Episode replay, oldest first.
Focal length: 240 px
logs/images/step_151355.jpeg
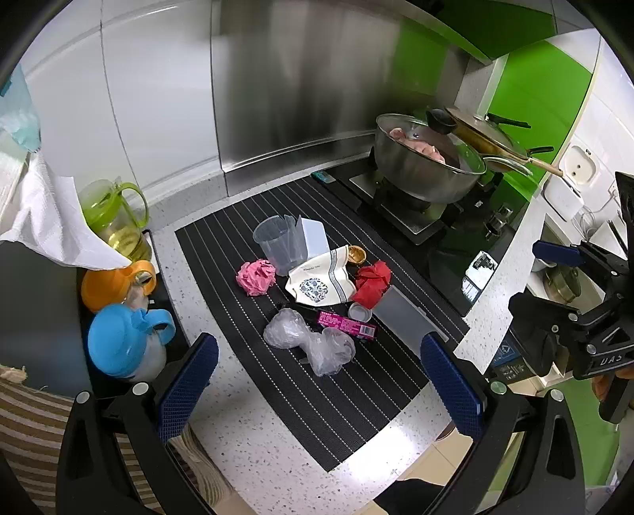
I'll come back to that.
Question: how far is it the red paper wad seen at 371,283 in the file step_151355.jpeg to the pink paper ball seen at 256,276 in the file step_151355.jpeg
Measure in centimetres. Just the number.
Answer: 15.5

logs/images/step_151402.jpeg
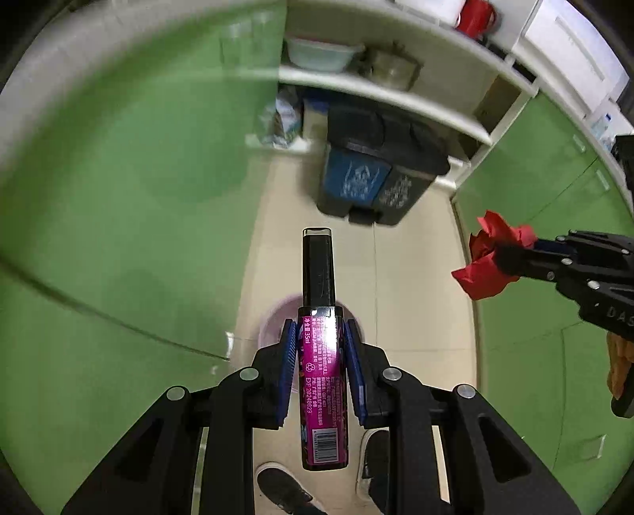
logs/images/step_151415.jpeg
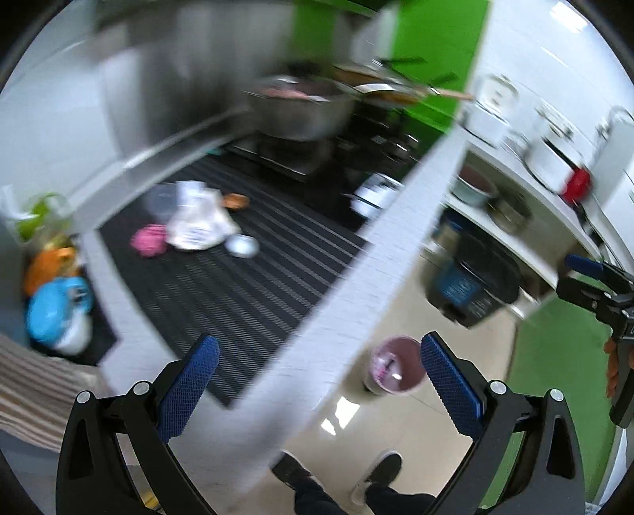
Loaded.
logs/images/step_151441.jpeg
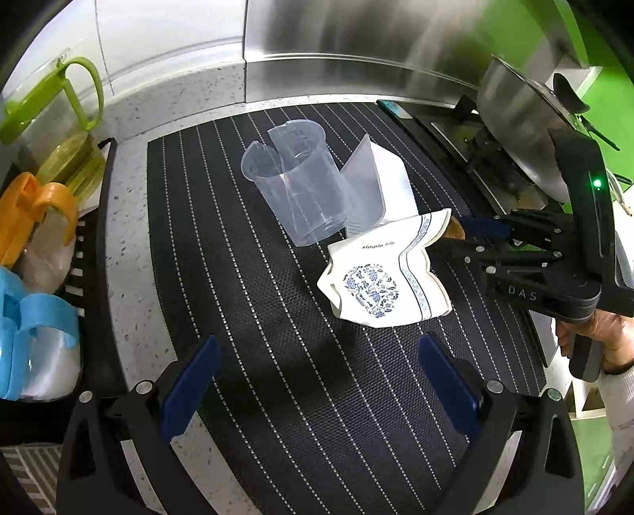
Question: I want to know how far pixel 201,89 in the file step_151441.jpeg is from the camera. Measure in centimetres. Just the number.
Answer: 19.8

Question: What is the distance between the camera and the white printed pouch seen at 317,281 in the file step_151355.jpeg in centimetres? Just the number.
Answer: 34.0

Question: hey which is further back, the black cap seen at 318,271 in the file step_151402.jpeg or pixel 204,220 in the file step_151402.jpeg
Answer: pixel 204,220 in the file step_151402.jpeg

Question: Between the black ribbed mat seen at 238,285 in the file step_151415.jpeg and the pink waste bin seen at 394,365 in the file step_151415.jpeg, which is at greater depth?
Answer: pink waste bin

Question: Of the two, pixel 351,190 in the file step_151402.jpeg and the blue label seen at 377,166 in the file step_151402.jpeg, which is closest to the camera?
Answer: blue label seen at 377,166 in the file step_151402.jpeg

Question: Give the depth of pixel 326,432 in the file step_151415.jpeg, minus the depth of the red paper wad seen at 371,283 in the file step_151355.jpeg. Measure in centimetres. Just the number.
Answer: 50.5

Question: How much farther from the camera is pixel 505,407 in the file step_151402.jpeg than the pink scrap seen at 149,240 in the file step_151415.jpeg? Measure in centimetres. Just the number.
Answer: 26.2

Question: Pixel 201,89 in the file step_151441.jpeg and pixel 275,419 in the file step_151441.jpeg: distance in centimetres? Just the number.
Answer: 32.2

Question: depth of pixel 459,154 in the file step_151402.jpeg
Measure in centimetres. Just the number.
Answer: 95.6

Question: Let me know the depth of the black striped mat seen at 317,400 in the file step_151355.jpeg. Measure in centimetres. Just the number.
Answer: 25.9

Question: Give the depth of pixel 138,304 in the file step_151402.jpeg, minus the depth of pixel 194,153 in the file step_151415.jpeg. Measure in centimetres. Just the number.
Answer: -31.7

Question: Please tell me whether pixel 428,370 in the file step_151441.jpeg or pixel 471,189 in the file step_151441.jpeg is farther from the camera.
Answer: pixel 471,189 in the file step_151441.jpeg

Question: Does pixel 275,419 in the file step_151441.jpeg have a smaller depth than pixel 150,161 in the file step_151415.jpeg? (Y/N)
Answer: Y

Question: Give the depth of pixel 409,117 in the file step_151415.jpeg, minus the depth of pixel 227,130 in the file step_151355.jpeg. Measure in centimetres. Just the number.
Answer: 42.9

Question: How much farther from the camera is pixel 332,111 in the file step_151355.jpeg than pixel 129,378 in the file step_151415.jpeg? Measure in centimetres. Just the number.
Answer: 24.8

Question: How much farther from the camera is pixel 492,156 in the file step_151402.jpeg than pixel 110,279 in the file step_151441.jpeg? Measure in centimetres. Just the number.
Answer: 63.9

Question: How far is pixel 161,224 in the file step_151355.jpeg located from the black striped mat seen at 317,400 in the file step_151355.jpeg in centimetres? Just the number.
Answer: 39.8

